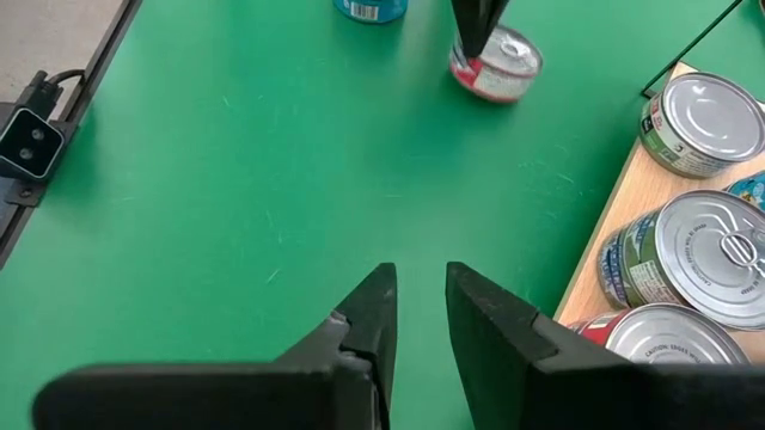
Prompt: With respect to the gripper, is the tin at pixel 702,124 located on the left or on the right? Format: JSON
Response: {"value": "right"}

